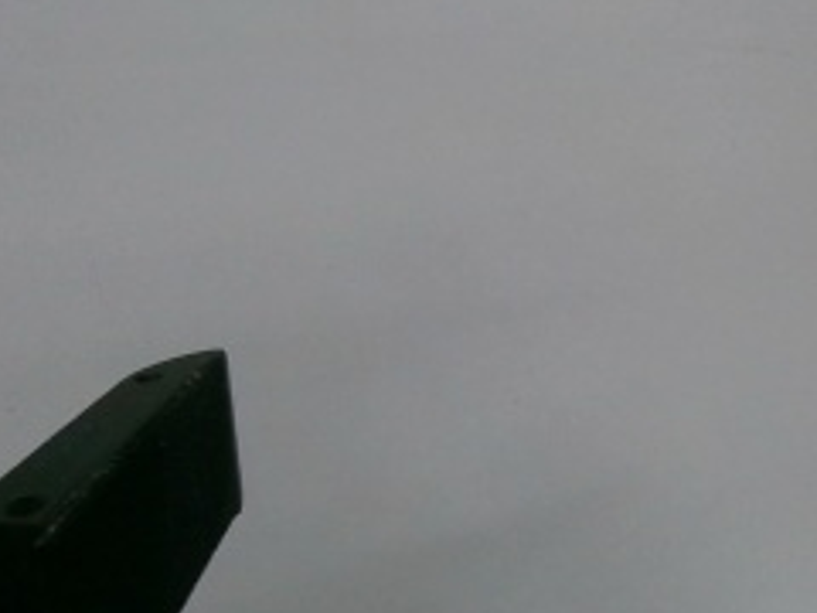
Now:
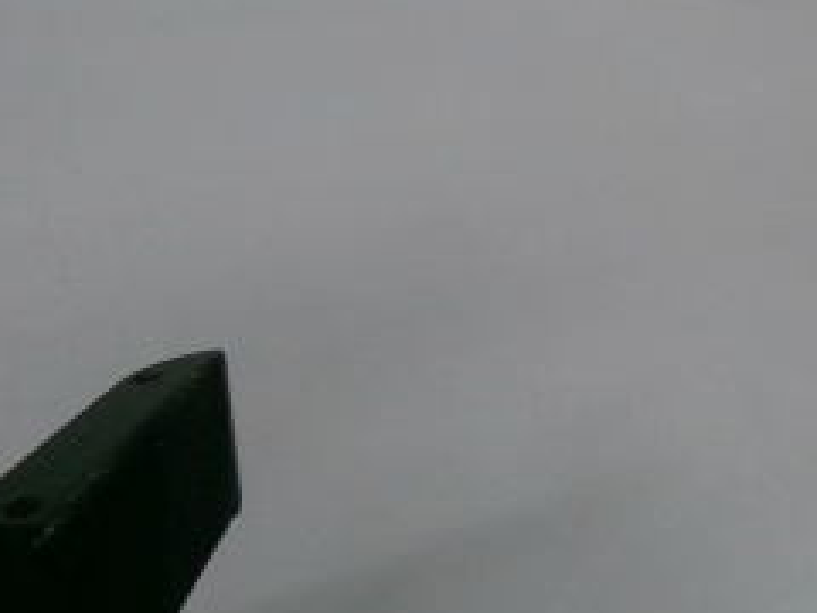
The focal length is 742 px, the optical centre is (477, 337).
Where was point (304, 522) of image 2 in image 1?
[295, 506]
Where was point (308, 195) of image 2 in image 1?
[317, 215]
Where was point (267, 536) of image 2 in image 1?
[261, 517]
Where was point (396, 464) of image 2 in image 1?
[382, 460]
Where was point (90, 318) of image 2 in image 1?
[115, 317]
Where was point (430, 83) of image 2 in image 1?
[437, 116]
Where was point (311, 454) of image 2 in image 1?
[305, 447]
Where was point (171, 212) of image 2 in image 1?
[193, 225]
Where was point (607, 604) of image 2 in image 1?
[564, 594]
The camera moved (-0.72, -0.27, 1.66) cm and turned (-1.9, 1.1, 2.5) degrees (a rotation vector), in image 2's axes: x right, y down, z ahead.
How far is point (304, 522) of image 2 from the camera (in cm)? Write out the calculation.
In image 1: (295, 506)
Lens distortion: small
Corrected for the turn = (295, 506) rotated by (1.9, -1.1, -2.5) degrees = (288, 489)
Disparity in y = 489 - 522 = -33 px
Pixels from centre = 489 - 337 = 152 px
Depth = (focal length * move down - pixels from centre * move ahead) / disparity = (742 * (-0.27) - 152 * 1.66) / (-33) = (-200.34 - 252.32) / (-33) = -452.66 / (-33) = 13.7 cm
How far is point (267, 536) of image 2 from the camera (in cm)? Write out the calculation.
In image 1: (261, 517)
Lens distortion: small
Corrected for the turn = (261, 517) rotated by (1.9, -1.1, -2.5) degrees = (255, 502)
Disparity in y = 502 - 536 = -34 px
Pixels from centre = 502 - 337 = 165 px
Depth = (focal length * move down - pixels from centre * move ahead) / disparity = (742 * (-0.27) - 165 * 1.66) / (-34) = (-200.34 - 273.9) / (-34) = -474.24 / (-34) = 13.9 cm
